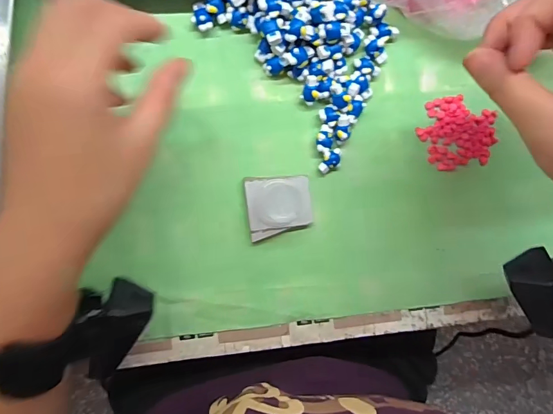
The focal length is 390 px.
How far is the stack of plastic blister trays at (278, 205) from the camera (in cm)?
30.8
